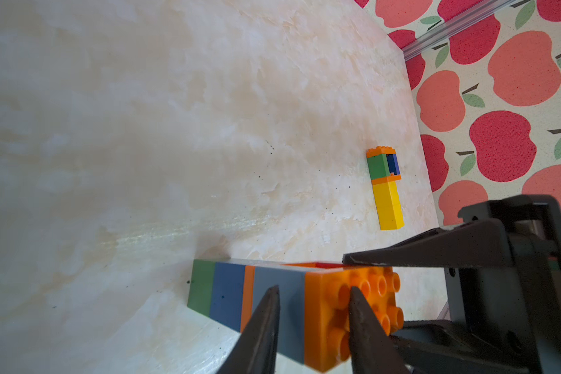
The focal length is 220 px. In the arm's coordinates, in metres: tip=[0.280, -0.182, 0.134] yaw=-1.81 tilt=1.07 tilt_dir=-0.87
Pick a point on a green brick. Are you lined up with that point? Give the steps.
Green brick: at (200, 293)
Where the gripper would land if it went straight down: (313, 296)
Gap right in the picture: about -0.004 m
Gap up in the picture: about -0.010 m
Picture right, in the arm's axes = (cos(yaw), sin(yaw)) = (cos(-1.81), sin(-1.81)) = (-0.237, -0.972)
Picture up, in the arm's axes = (-sin(yaw), cos(yaw)) = (0.972, -0.237)
Move = gap right * picture right + gap up * picture up = -0.004 * (-0.237, -0.972) + (-0.010) * (0.972, -0.237) = (-0.009, 0.006) m
New position = tip + move = (0.280, -0.182) + (-0.009, 0.006) = (0.271, -0.176) m
Distance to move = sqrt((-0.009)^2 + 0.006^2) = 0.011 m
Lined up (within 0.02 m)? 0.011 < 0.02, so yes
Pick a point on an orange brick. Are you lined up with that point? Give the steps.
Orange brick: at (327, 284)
Where the gripper would land if it went straight down: (313, 296)
Gap right in the picture: about -0.003 m
Gap up in the picture: about 0.005 m
Picture right, in the arm's axes = (cos(yaw), sin(yaw)) = (cos(-1.81), sin(-1.81)) = (-0.237, -0.972)
Picture up, in the arm's axes = (-sin(yaw), cos(yaw)) = (0.972, -0.237)
Move = gap right * picture right + gap up * picture up = -0.003 * (-0.237, -0.972) + 0.005 * (0.972, -0.237) = (0.006, 0.002) m
New position = tip + move = (0.280, -0.182) + (0.006, 0.002) = (0.286, -0.180) m
Distance to move = sqrt(0.006^2 + 0.002^2) = 0.006 m
Lined up (within 0.02 m)? 0.006 < 0.02, so yes
